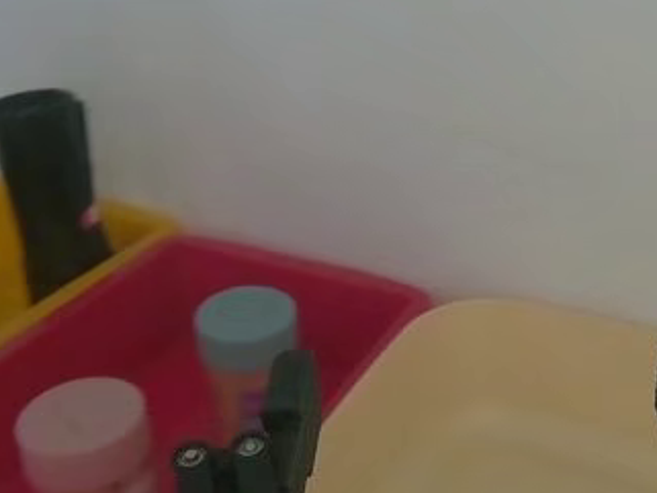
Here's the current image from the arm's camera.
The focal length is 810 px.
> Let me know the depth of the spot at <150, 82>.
roughly 0.510 meters
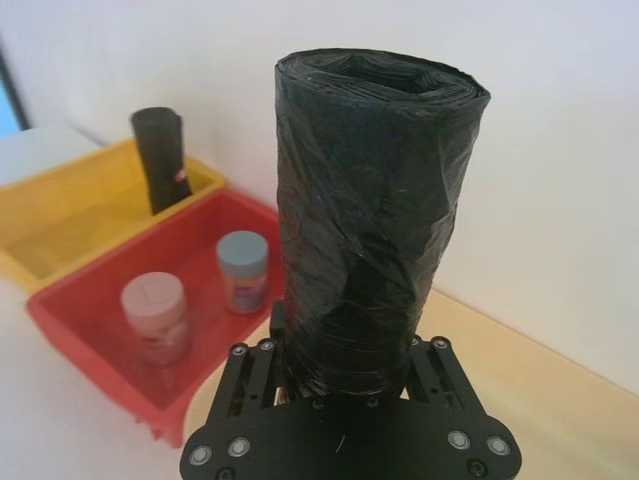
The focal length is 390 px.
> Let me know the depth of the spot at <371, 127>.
roughly 0.075 meters
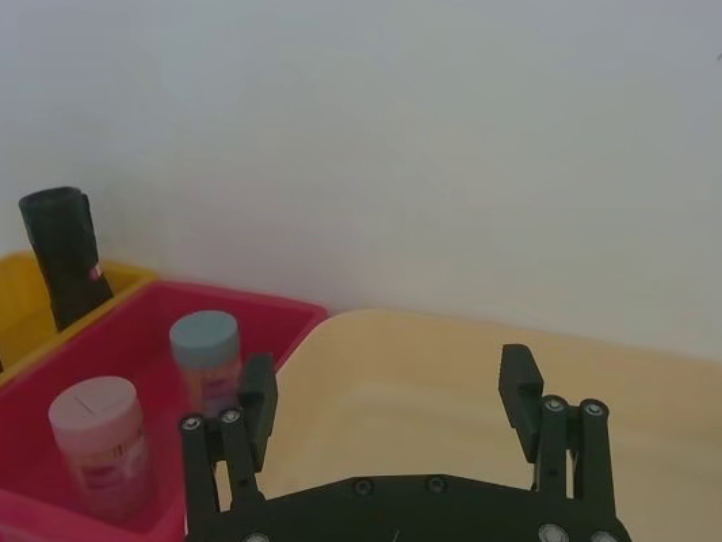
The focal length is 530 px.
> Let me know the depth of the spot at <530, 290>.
roughly 0.399 meters
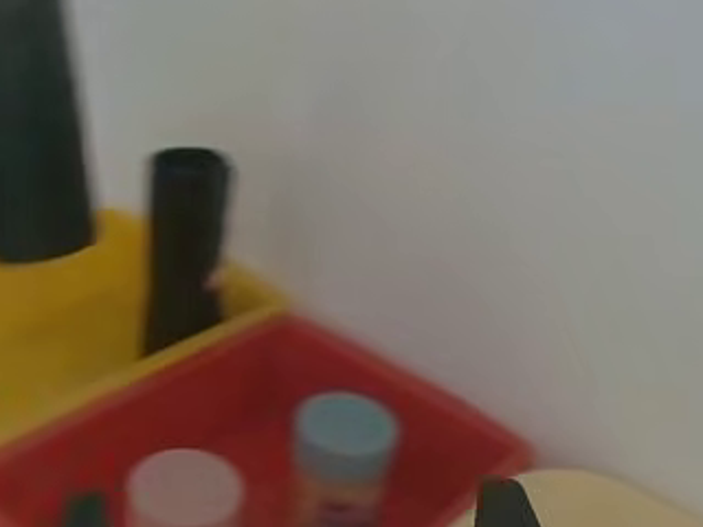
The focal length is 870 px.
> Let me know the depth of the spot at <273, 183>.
roughly 0.543 meters
